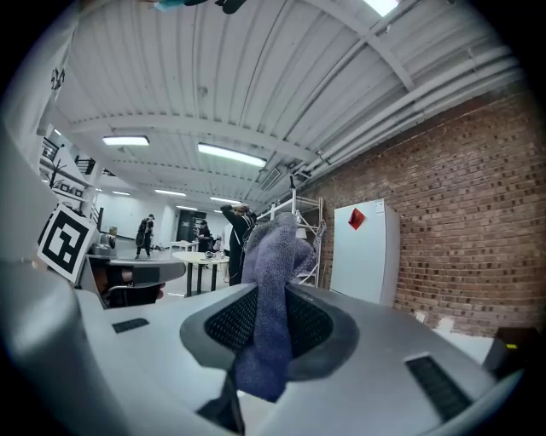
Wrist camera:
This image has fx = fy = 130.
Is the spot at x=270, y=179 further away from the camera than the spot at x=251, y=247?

Yep.

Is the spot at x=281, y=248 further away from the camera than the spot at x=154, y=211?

Nope.

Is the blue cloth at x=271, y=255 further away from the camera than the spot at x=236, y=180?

Nope.

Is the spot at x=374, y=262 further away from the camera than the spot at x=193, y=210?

Nope.

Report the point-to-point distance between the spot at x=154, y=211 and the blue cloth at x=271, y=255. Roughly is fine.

6.7 metres.

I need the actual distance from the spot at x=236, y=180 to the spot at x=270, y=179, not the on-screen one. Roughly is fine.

1.2 metres.

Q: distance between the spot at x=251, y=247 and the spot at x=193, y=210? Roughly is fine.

5.9 metres.

